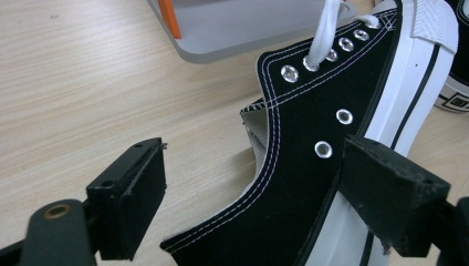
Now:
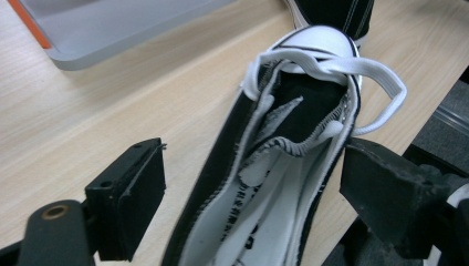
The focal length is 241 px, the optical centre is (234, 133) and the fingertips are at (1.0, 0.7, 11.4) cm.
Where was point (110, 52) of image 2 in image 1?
[229, 53]
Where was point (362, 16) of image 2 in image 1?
out of view
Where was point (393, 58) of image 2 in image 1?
out of view
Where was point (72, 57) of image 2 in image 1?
[196, 50]
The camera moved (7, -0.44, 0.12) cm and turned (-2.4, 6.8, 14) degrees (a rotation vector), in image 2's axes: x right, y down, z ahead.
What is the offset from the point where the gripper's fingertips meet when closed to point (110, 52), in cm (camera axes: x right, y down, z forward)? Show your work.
Match in image 1: (229, 53)
Lens distortion: small
Without the rotation = (229, 53) rotated by (2.4, -6.8, -14) degrees = (179, 48)
Shift in x = 179 - 110 = 69 px
Pixels from centre = 179 - 234 = -55 px
Depth = (focal length · move right - pixels from centre · move ahead) / shift = (241 · 7 - (-55) · 0.12) / 69 = (1687 - (-6.6)) / 69 = 1693.6 / 69 = 24.5 cm
Right of the camera = (x - centre x) · depth / focal length = (110 - 234) · 24.5 / 241 = -12.6 cm
Down from the camera = (y - centre y) · depth / focal length = (52 - 133) · 24.5 / 241 = -8.2 cm
From the fingertips = (right, down, depth) - fingertips = (-12.6, -8.2, 24.5) - (1.0, 0.7, 11.4) = (-13.6, -8.9, 13.1) cm
Would the fingertips close on that exact spot? no
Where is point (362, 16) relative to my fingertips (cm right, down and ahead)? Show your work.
Match in image 1: out of view, so can't triangulate
Depth ≈ 24.9 cm
Right of the camera = (x - centre x) · depth / focal length = (362 - 234) · 24.9 / 241 = 13.2 cm
Down from the camera = (y - centre y) · depth / focal length = (16 - 133) · 24.9 / 241 = -12.1 cm
From the fingertips = (right, down, depth) - fingertips = (13.2, -12.1, 24.9) - (1.0, 0.7, 11.4) = (12.2, -12.8, 13.5) cm
Would the fingertips close on that exact spot? no
